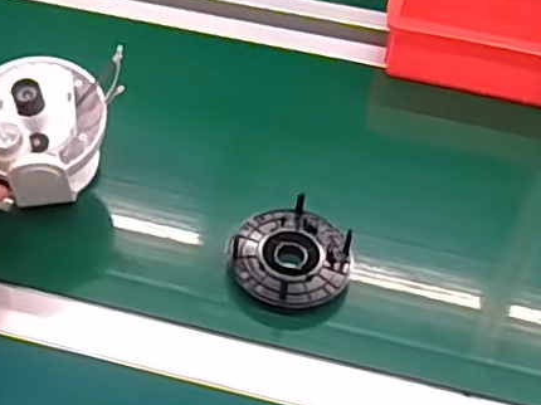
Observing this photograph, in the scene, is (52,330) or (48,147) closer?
(48,147)

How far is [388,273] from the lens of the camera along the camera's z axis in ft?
2.055

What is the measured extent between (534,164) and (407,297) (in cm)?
36.5

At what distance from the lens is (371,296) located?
62.1 centimetres

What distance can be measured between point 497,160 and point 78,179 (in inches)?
21.16

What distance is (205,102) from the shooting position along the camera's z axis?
1.124 meters

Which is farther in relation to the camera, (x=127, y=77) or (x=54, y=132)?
(x=127, y=77)

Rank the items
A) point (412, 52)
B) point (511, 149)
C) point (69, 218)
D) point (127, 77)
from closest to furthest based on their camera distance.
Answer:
1. point (69, 218)
2. point (412, 52)
3. point (511, 149)
4. point (127, 77)

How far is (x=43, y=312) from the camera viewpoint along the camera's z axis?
0.714 metres

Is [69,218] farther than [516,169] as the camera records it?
No

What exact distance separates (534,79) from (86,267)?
49.5 cm

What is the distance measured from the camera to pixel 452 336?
0.613 metres

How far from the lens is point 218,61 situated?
109.1 centimetres

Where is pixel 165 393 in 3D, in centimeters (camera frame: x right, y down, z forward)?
(-7.3, 13.2, 52.4)

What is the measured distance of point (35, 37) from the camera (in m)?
1.028

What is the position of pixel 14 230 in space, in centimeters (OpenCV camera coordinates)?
(-23.5, 2.5, 67.7)

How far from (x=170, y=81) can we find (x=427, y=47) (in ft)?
1.521

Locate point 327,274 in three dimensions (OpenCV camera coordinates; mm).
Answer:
(47, 58, 604)

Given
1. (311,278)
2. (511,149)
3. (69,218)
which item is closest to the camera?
(311,278)

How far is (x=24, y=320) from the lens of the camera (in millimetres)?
706

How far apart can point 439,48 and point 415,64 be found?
0.031 meters

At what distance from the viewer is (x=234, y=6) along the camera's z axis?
102.6 cm
